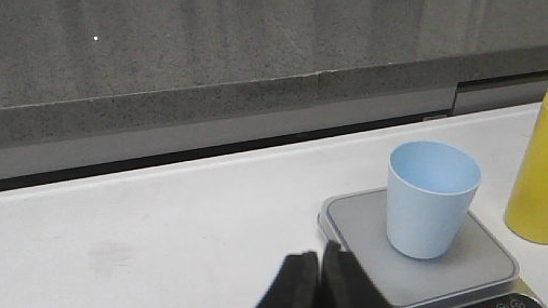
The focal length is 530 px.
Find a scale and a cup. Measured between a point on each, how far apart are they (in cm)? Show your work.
Scale: at (465, 299), depth ≈ 44.2 cm
Cup: at (433, 178), depth ≈ 46.1 cm
Gap in the image plane ≈ 10.2 cm
Depth gap = 46.1 − 44.2 = 1.9 cm
Total distance = √(gap in the image plane² + depth gap²) = √(10.2² + 1.9²) = 10.4 cm
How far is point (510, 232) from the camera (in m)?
0.549
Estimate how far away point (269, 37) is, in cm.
68.7
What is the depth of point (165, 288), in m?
0.463
